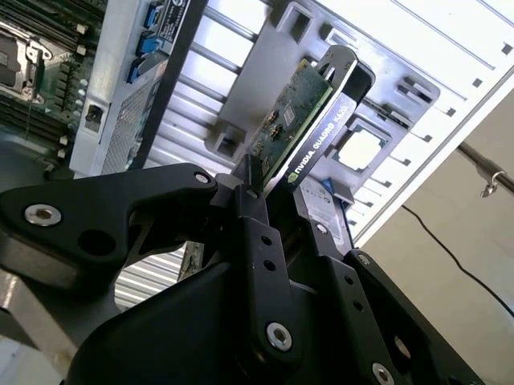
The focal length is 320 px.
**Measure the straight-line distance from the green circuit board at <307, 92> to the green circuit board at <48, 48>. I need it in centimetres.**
33.3

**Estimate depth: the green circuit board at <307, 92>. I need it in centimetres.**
13.9

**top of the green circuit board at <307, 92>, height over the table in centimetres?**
26.3

